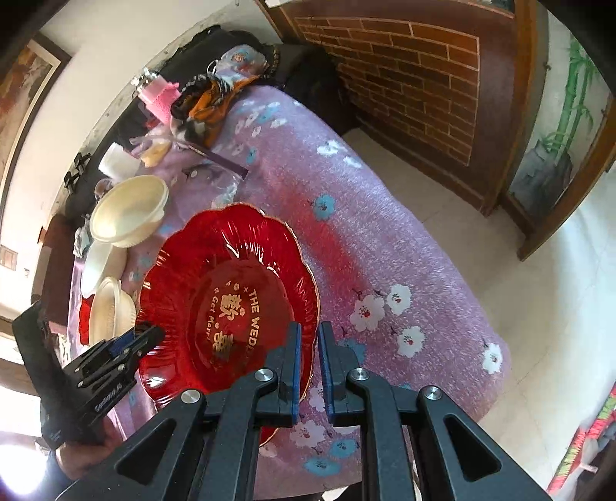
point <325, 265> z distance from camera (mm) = 183
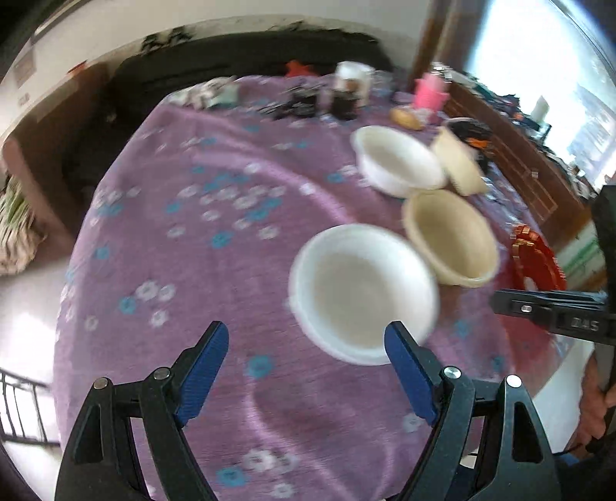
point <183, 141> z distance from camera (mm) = 353
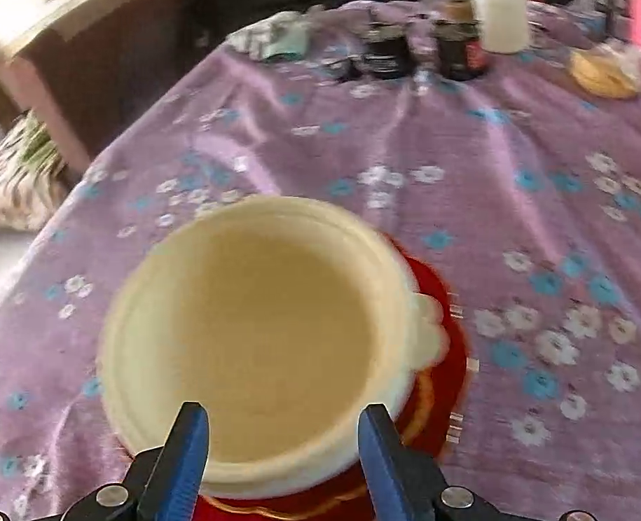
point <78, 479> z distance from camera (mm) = 243
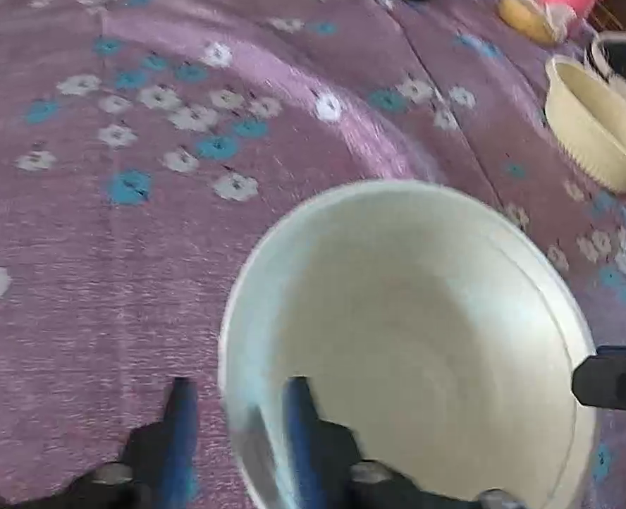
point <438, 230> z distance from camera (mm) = 173
